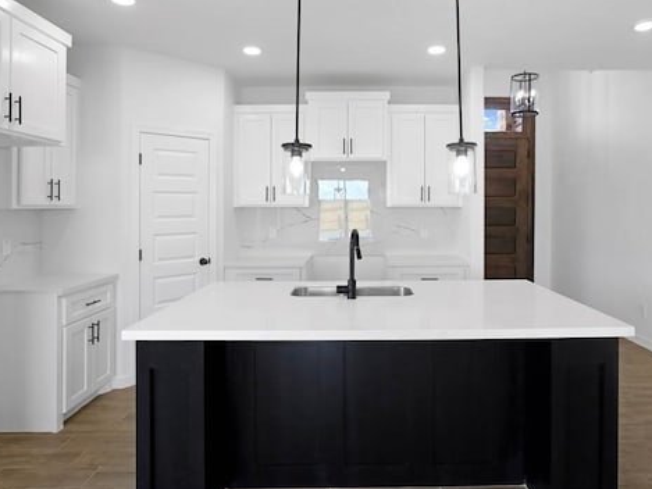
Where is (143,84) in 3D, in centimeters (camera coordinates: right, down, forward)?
(-139, -122, 457)

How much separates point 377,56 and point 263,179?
147 cm

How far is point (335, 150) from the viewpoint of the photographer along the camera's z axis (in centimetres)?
523

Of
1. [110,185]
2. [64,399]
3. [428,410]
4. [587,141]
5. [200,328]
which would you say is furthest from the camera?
[587,141]

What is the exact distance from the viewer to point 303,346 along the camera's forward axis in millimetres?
2693

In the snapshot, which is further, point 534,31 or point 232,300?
point 534,31

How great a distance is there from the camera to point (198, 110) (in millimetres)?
4877

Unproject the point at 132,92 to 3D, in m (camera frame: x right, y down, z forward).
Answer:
(-1.45, -1.14, 4.51)

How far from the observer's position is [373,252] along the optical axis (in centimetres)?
570

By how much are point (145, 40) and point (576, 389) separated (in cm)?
365

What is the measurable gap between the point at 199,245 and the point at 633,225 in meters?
4.08

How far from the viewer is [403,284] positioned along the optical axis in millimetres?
3435

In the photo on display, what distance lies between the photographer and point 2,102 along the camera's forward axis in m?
2.90

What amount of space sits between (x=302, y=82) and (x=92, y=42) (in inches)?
77.2

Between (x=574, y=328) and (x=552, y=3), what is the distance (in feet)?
7.33

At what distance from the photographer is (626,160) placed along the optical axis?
5782 mm

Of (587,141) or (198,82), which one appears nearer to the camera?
(198,82)

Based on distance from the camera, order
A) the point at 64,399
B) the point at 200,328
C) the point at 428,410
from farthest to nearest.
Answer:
the point at 64,399, the point at 428,410, the point at 200,328

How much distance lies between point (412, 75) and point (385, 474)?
367 centimetres

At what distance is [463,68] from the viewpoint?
5.02 meters

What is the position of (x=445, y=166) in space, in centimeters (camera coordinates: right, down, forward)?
(106, -70, 528)

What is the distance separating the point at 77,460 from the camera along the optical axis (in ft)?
10.3
